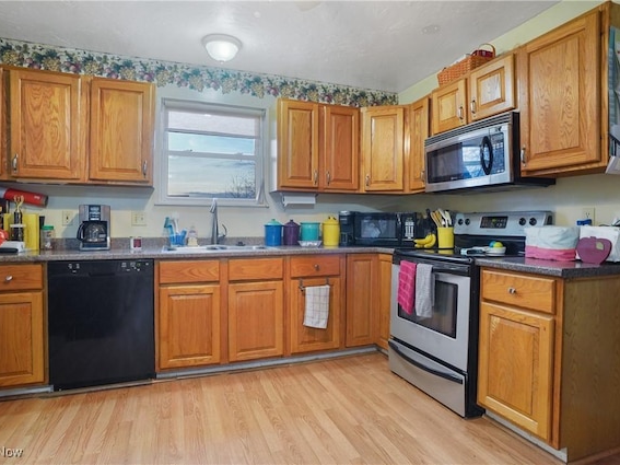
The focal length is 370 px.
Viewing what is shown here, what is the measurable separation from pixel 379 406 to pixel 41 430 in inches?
72.5

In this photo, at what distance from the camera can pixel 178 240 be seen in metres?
3.03

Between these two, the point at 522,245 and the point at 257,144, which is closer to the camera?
the point at 522,245

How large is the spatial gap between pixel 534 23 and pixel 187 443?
3.18 m

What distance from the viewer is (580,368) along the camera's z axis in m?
1.70

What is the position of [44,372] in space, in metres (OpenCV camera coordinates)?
(-1.64, 0.87, 2.30)

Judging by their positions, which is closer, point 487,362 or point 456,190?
point 487,362

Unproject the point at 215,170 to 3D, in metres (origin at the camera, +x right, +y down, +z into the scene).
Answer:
(-0.84, -0.55, 3.31)

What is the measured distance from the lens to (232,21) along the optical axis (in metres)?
2.42

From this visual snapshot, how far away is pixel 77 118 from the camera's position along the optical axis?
2.58 m

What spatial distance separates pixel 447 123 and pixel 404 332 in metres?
1.54

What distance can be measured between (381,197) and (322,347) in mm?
1655

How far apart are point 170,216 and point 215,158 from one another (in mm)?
652

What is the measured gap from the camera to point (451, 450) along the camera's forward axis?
1789 mm

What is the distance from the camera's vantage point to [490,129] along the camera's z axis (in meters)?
2.29

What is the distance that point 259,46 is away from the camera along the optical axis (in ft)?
9.12

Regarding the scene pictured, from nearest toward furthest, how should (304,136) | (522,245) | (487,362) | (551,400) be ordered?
(551,400) → (487,362) → (522,245) → (304,136)

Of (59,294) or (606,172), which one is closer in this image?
(606,172)

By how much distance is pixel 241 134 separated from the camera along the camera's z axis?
133 inches

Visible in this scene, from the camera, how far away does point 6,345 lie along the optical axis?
87.9 inches

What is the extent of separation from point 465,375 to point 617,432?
702 millimetres

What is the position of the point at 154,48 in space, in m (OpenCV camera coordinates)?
(-1.18, -1.40, 2.83)

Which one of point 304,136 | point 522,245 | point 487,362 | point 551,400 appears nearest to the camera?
point 551,400
